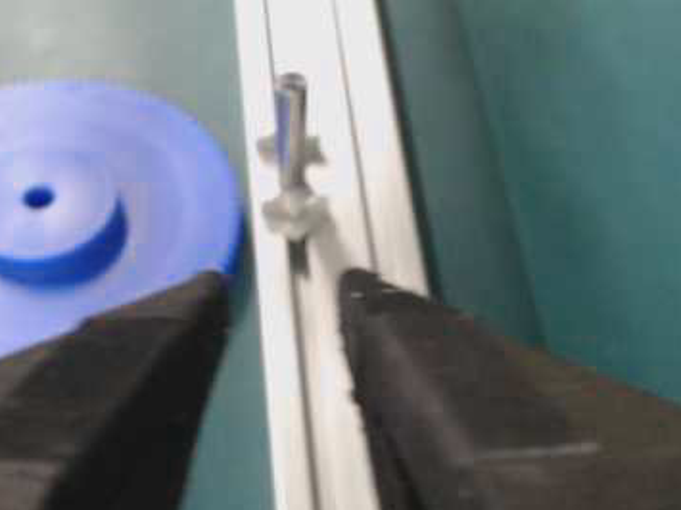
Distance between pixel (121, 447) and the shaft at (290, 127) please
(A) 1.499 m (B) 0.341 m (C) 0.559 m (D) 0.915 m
B
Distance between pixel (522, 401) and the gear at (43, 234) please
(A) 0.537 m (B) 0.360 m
B
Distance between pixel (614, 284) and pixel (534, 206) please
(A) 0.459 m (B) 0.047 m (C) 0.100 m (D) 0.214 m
B
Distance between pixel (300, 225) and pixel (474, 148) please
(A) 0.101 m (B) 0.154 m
A
